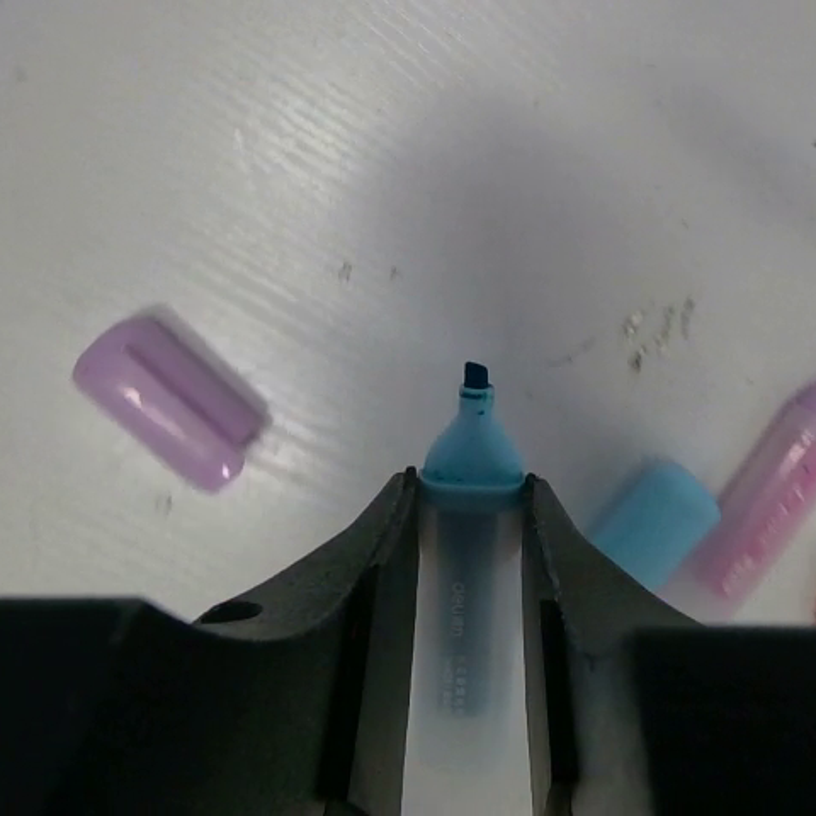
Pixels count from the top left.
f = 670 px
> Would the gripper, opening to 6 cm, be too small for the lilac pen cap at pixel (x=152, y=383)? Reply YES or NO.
NO
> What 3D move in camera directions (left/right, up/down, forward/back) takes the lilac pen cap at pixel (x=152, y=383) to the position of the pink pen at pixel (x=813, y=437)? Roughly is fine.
17 cm to the right, 1 cm down, 3 cm forward
